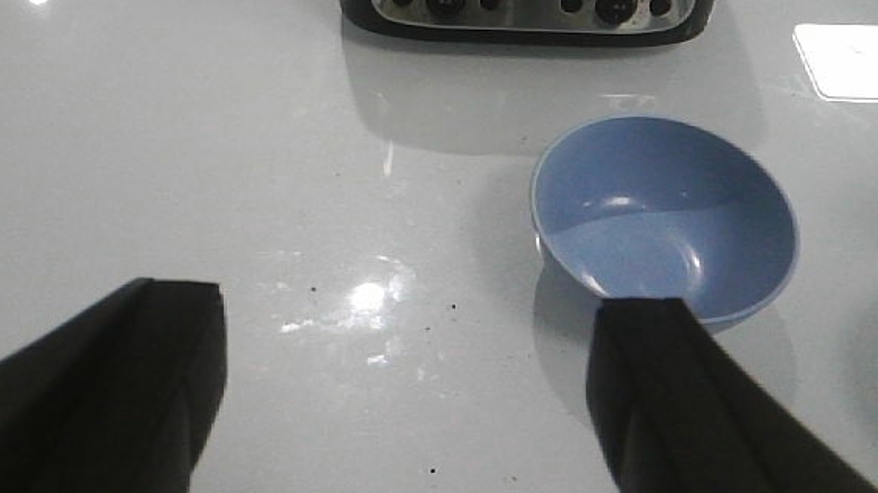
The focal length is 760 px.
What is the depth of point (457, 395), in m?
0.38
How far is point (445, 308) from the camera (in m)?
0.41
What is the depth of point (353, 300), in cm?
41.6
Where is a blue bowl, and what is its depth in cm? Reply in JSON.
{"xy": [651, 207], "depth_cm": 44.9}
